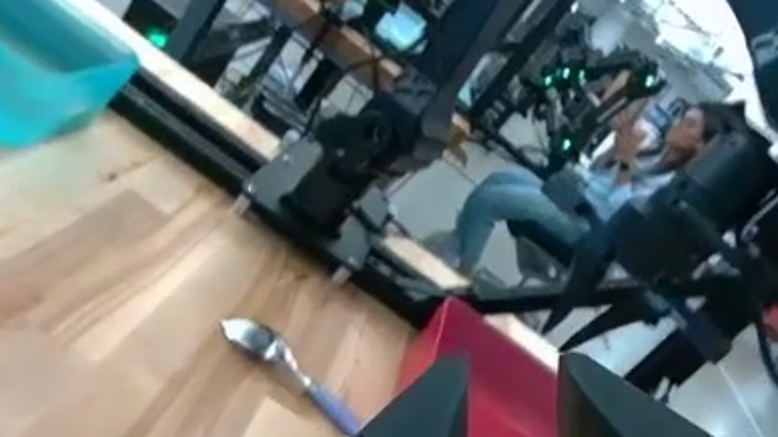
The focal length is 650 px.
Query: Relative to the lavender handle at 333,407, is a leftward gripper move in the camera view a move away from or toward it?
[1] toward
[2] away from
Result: 1
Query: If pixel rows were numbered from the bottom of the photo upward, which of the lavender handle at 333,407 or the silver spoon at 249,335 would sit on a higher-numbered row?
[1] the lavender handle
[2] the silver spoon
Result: 2
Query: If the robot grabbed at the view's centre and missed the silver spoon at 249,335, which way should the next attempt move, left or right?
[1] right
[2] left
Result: 2
